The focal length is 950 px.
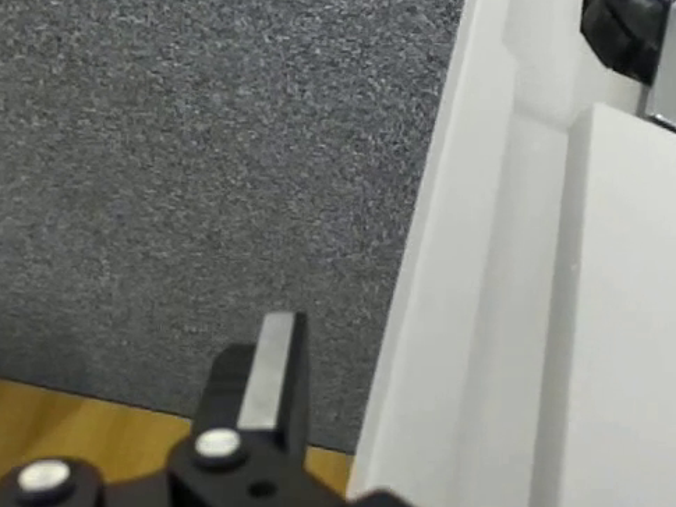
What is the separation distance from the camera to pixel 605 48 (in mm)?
306

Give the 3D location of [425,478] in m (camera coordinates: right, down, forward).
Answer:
(0.018, 0.045, 0.191)

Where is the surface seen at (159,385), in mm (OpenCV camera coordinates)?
(-513, 381, 2797)

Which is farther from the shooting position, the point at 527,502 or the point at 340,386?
the point at 340,386

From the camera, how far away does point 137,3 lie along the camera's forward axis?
1701 mm

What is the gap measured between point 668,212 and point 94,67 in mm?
1731

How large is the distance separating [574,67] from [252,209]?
1.797 meters

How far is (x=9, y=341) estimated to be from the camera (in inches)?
110.35

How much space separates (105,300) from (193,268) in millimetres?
339

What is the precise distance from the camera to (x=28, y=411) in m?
2.928

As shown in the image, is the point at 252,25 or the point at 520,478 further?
the point at 252,25

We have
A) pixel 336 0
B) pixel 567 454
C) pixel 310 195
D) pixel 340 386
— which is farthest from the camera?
pixel 340 386

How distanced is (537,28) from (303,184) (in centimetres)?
167.6

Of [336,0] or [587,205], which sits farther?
[336,0]

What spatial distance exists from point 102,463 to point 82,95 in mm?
1317

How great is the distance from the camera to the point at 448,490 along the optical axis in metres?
0.200

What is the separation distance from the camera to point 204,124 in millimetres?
1901

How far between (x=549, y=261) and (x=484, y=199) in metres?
0.027

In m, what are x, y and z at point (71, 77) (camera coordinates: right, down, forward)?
(-0.521, -0.348, 1.890)

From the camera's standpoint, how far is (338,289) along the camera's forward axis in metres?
2.225

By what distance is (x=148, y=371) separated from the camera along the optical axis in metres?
2.750

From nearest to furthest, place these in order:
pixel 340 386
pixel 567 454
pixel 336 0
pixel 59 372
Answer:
pixel 567 454 < pixel 336 0 < pixel 340 386 < pixel 59 372

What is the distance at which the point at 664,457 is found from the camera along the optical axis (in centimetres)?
20.9
